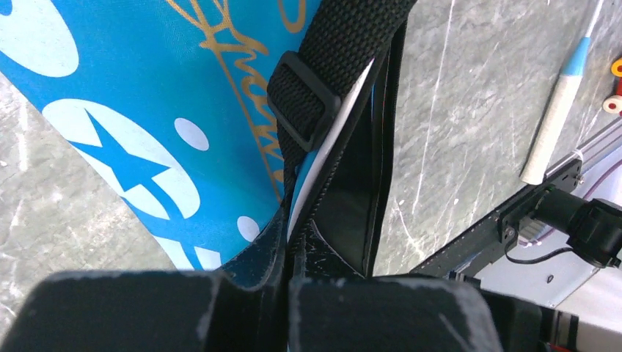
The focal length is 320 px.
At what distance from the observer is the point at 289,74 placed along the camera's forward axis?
11.0 cm

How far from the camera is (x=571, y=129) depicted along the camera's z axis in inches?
20.23

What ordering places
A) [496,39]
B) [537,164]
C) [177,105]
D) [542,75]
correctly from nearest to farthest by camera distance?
[177,105] < [496,39] < [542,75] < [537,164]

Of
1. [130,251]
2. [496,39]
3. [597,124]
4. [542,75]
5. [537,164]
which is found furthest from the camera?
[597,124]

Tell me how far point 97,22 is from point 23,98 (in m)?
0.070

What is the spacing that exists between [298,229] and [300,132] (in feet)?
0.110

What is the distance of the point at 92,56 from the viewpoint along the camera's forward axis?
0.630 feet

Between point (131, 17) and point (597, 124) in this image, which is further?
point (597, 124)

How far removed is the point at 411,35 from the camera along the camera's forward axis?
0.304 meters

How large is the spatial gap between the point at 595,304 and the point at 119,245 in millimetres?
1210

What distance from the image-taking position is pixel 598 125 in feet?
1.800

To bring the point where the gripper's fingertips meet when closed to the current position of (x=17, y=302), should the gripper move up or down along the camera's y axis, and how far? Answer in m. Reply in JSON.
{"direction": "down", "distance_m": 0.080}

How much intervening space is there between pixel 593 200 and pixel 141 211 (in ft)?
2.002

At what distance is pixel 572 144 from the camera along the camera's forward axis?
537mm

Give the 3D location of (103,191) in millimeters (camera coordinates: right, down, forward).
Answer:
(-158, 11, 239)

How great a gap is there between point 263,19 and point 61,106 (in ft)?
0.464

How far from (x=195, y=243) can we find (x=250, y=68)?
0.520ft

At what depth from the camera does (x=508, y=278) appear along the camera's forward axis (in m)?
0.645

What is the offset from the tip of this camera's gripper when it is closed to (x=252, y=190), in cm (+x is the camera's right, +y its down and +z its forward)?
(-4.2, -0.7, 11.3)

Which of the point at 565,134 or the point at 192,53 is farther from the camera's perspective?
the point at 565,134

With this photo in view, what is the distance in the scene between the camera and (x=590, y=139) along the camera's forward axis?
560 mm

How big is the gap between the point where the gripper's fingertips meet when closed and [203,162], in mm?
125

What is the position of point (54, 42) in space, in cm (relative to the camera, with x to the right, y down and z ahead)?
(-15.0, -8.0, 18.4)

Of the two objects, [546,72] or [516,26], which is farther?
[546,72]

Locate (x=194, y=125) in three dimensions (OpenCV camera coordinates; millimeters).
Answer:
(-84, -38, 230)

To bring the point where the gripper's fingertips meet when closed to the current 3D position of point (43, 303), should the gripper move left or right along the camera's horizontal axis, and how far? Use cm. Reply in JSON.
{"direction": "left", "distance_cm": 2.1}

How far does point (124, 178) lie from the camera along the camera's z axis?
0.770 ft
